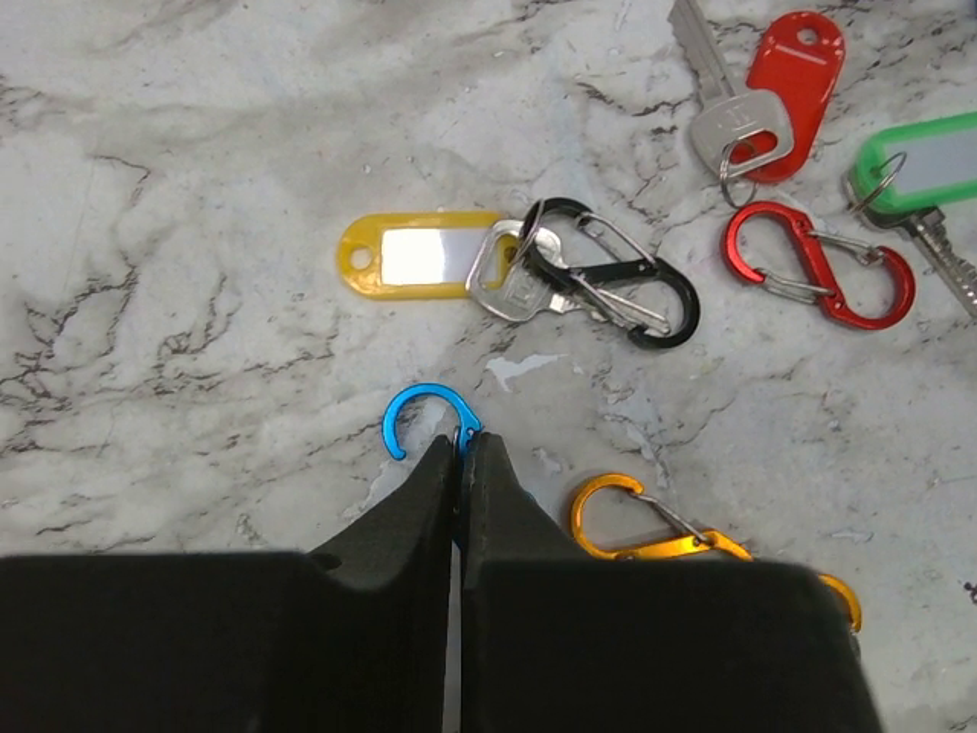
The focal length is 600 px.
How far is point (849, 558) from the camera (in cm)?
15.2
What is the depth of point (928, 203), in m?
0.157
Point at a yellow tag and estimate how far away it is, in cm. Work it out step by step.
Position in the image: (391, 255)
Endpoints: (337, 258), (476, 254)
Span in the image = sqrt((476 - 337)^2 + (258 - 254)^2) = 139 px
Physical span: about 3.6 cm
Distance from the camera = focal length * physical span / span in the image = 600 * 3.6 / 139 = 15.5 cm
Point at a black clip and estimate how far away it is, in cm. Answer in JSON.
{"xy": [571, 281], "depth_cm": 14.7}
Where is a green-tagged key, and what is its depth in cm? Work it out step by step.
Position in the image: (927, 159)
Endpoints: (908, 126), (924, 207)
Span in the image = sqrt((924 - 908)^2 + (207 - 126)^2) = 83 px
Physical span: about 2.2 cm
Distance from the camera = focal length * physical span / span in the image = 600 * 2.2 / 83 = 15.9 cm
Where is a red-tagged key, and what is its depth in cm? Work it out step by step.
Position in the image: (799, 60)
Endpoints: (747, 81), (824, 111)
Span in the image = sqrt((824 - 747)^2 + (111 - 81)^2) = 83 px
Physical span: about 2.2 cm
Distance from the camera = focal length * physical span / span in the image = 600 * 2.2 / 83 = 15.9 cm
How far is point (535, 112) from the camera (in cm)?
15.9
